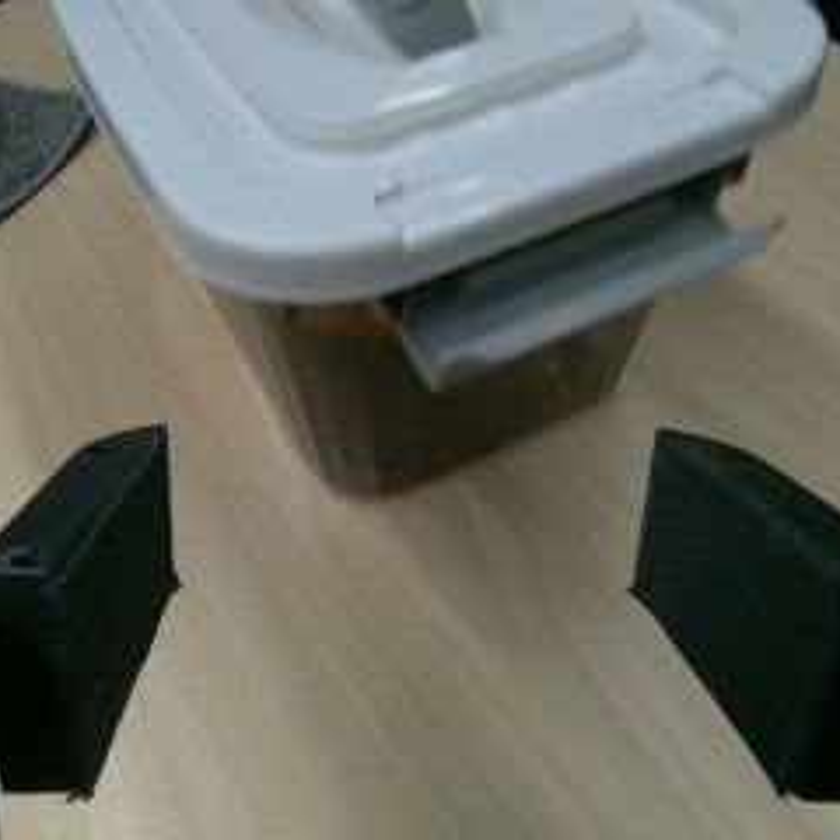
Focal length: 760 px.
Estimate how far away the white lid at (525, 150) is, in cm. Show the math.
Physical size ≈ 14.8 cm
Endpoints: (117, 150), (750, 150)
Apparent size = 750 − 117 = 633 px
Depth = focal length × physical size ÷ apparent size = 760 × 14.8 ÷ 633 = 17.8 cm
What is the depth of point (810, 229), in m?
0.33
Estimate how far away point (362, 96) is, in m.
0.18
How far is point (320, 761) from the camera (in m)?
0.22
